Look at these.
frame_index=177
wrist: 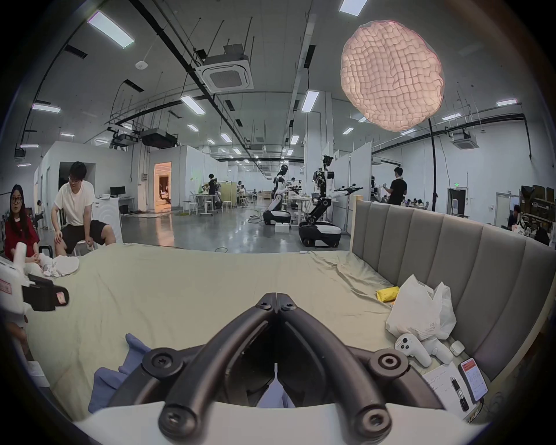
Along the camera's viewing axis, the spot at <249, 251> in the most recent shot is 2.37 metres out.
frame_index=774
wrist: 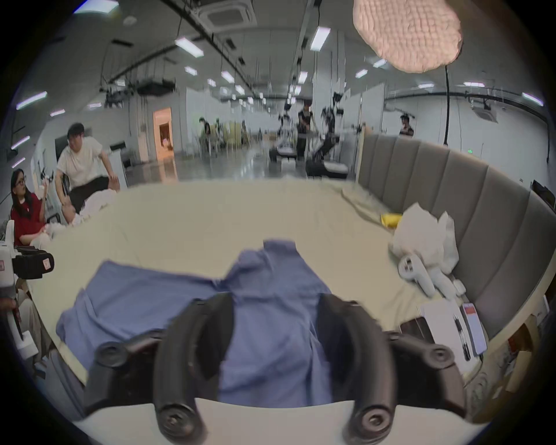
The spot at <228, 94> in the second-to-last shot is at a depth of 4.68 metres.
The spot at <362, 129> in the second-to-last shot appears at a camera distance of 5.95 metres.
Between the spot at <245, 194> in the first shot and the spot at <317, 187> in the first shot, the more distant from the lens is the spot at <245, 194> in the first shot.
